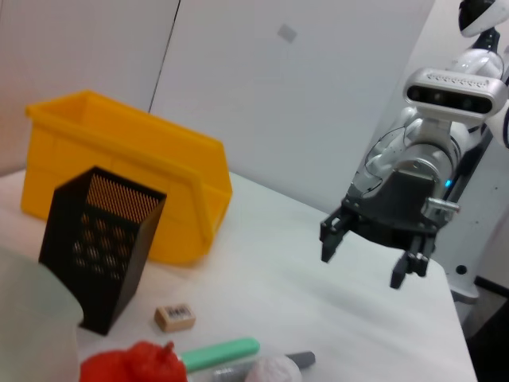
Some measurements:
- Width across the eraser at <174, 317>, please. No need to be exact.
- approx. 24 mm
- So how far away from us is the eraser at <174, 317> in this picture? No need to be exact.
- approx. 440 mm
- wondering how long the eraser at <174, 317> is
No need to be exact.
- approx. 36 mm
